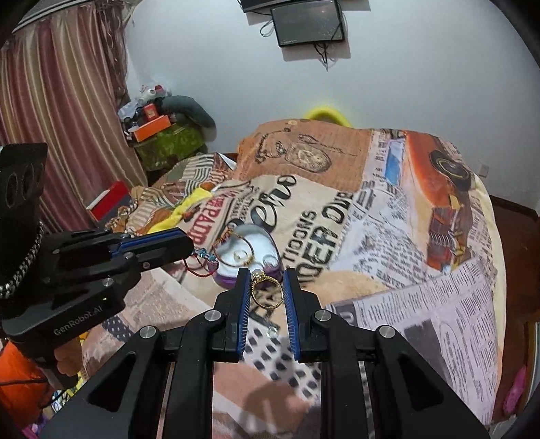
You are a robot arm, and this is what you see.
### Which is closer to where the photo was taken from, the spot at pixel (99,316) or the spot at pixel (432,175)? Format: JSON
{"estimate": "spot at pixel (99,316)"}

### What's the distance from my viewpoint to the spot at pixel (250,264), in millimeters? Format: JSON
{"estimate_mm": 282}

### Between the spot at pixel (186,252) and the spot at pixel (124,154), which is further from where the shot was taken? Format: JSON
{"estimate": "spot at pixel (124,154)"}

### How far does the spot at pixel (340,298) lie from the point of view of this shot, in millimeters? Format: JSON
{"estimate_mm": 219}

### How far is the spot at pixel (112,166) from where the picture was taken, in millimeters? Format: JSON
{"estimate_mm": 1396}

